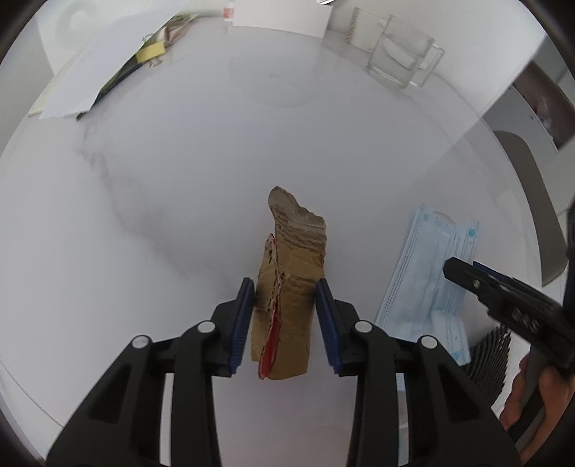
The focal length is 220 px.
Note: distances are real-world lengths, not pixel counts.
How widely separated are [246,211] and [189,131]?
0.104m

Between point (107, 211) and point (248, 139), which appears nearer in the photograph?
point (107, 211)

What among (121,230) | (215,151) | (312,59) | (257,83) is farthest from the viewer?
(312,59)

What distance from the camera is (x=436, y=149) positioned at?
0.240 m

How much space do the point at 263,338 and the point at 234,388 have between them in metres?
0.060

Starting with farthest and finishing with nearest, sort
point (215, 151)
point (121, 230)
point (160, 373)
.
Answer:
point (215, 151) → point (121, 230) → point (160, 373)

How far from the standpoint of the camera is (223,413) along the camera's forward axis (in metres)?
0.111

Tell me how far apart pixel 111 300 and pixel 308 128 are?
0.234 meters

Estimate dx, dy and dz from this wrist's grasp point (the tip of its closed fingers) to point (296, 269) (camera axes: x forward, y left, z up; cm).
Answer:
(-1.8, -0.7, 1.7)

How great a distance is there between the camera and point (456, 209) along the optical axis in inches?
8.13

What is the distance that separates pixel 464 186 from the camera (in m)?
0.227

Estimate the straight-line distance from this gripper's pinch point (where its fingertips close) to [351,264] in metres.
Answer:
0.062

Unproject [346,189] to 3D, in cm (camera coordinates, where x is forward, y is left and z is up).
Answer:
(18.5, -5.5, 3.9)

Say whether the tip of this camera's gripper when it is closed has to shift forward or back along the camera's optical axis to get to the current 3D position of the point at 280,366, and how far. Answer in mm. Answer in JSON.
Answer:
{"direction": "back", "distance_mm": 33}

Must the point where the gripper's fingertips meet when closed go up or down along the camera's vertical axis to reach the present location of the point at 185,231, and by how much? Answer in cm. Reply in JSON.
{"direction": "up", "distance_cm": 3.7}

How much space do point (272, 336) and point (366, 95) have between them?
0.313 m

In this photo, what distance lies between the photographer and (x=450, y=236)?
177 mm

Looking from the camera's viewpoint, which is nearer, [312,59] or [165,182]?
[165,182]

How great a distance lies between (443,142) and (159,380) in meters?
0.400

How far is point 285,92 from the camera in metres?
0.223

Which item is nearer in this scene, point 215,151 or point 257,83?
point 215,151

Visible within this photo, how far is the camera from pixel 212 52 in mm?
244

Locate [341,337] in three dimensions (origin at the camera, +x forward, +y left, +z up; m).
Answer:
(0.074, -0.021, -0.039)

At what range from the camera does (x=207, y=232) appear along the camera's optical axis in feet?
0.503

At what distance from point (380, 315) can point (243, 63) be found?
0.343m

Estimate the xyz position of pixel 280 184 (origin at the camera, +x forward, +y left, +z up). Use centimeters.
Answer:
(17.6, 0.3, 4.1)

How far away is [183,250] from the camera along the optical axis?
0.146 m
